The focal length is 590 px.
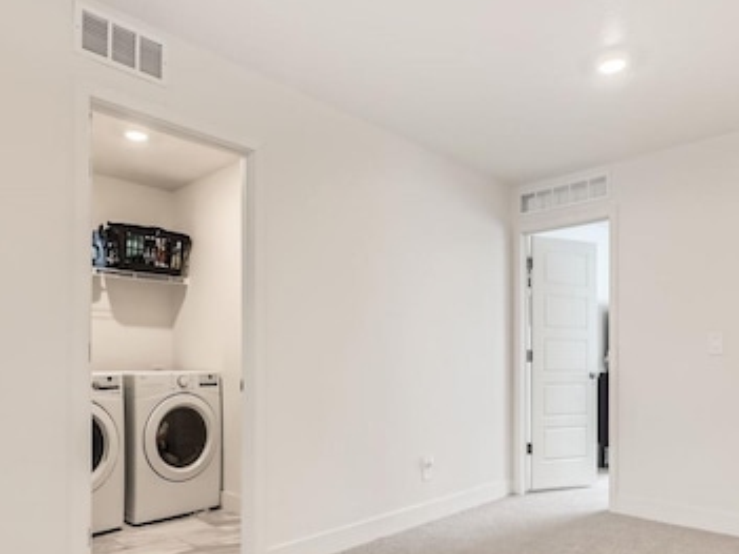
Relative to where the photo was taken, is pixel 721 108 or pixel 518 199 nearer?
pixel 721 108

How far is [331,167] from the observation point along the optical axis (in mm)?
3283

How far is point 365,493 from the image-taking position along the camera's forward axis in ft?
10.5

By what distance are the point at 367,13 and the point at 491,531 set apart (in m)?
2.78

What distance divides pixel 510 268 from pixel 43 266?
328 cm

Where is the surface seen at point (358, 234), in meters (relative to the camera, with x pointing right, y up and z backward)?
(-0.06, 0.21, -3.39)

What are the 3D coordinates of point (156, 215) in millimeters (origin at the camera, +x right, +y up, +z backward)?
(-1633, 435, -4699)

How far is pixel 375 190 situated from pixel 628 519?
2.61m

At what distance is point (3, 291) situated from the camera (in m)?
2.04

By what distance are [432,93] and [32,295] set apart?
2.09 meters

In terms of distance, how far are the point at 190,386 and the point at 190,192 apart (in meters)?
1.54

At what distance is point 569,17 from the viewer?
246 centimetres

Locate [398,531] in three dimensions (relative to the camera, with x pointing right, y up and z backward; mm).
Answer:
(176, -1520, -3325)

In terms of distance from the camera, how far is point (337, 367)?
3.16 m

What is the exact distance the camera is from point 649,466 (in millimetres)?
3661

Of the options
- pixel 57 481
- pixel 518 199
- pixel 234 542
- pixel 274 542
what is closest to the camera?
pixel 57 481

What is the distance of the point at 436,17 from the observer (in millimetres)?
2490

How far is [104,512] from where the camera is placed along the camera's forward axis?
342cm

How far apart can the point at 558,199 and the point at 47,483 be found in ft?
12.0

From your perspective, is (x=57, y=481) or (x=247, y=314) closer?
(x=57, y=481)

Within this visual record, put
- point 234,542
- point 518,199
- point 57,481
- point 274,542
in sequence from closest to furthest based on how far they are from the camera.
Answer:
point 57,481, point 274,542, point 234,542, point 518,199

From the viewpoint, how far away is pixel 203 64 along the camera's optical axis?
2755 millimetres
